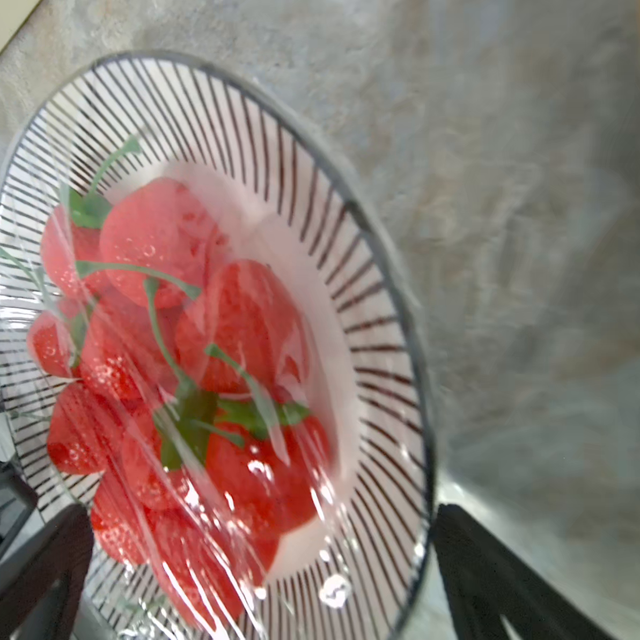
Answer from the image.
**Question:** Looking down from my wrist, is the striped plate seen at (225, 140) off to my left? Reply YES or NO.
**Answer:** YES

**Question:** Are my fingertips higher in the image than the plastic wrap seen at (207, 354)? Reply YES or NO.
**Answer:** NO

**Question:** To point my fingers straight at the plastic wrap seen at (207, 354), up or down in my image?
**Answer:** up

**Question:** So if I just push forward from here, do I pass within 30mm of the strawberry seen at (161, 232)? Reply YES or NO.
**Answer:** NO

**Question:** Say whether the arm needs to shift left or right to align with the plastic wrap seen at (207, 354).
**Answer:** left

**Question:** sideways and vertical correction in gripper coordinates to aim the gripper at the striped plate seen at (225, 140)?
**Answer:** left: 16mm, up: 84mm

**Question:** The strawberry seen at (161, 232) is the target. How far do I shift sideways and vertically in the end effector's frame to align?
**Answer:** left: 38mm, up: 58mm

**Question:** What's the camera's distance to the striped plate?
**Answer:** about 118mm

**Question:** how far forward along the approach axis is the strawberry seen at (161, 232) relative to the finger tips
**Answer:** about 58mm

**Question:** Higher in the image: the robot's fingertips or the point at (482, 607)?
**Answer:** the robot's fingertips

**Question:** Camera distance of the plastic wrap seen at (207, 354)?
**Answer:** about 114mm

